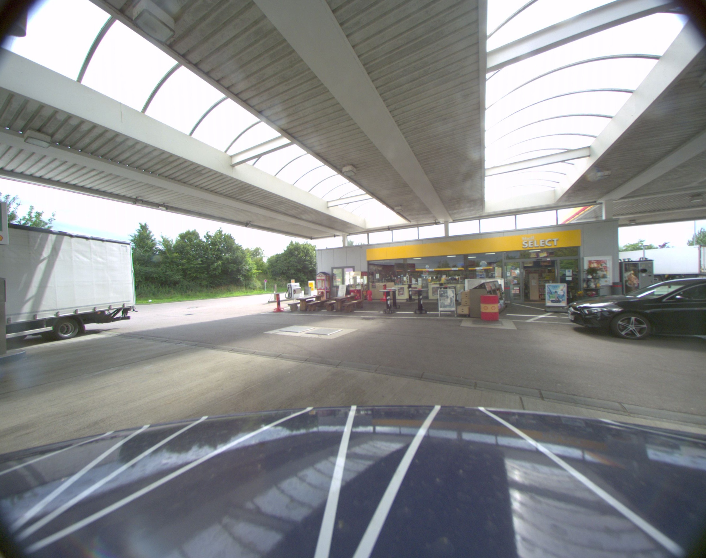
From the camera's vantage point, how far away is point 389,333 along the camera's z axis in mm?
7947

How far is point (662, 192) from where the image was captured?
10.7 metres

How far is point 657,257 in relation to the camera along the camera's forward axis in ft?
91.9

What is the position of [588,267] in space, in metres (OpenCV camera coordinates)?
(11.18, -0.66, 11.84)

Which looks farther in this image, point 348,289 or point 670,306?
point 348,289

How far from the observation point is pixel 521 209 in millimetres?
12651

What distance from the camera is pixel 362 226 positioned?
16.3 m

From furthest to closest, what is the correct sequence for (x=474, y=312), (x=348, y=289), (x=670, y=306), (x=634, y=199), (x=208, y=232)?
(x=208, y=232)
(x=348, y=289)
(x=634, y=199)
(x=474, y=312)
(x=670, y=306)

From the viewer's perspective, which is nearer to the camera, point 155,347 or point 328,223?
point 155,347

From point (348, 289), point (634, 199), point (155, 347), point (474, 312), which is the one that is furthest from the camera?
point (348, 289)

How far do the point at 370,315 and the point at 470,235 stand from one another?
24.7 feet

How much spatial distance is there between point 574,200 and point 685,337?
319 inches

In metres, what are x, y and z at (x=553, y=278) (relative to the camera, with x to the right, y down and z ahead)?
(11.66, -0.22, 14.56)

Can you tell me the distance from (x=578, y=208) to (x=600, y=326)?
9164mm

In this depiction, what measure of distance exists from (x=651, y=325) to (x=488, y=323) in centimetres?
369

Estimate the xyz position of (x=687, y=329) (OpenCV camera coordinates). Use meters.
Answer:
(7.44, 1.07, 5.53)

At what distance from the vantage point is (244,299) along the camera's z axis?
85.5 ft

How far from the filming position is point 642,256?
29.2 metres

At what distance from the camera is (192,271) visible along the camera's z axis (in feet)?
94.3

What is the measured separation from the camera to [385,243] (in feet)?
54.5

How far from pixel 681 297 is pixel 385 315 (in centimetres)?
872

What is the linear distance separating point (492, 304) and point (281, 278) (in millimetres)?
36329

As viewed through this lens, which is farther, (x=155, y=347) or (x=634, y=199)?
(x=634, y=199)
